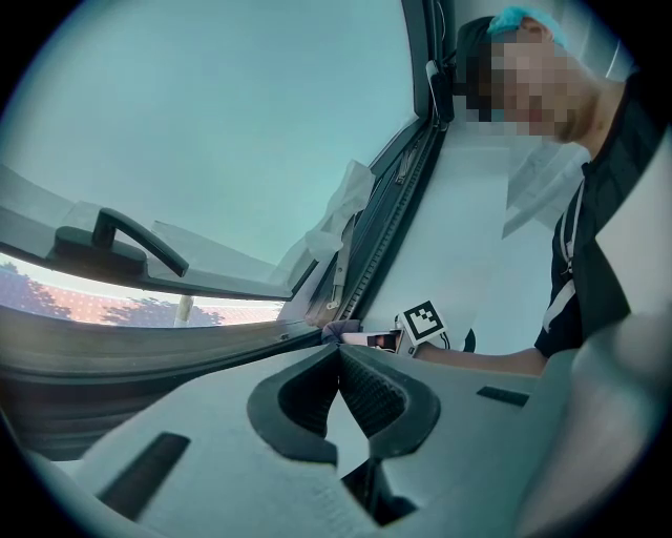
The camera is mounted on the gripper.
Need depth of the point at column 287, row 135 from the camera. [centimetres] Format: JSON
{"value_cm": 21}
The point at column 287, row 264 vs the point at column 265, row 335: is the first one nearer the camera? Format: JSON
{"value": false}
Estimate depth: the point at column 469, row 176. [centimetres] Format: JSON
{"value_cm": 37}
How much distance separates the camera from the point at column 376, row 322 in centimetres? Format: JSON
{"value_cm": 39}
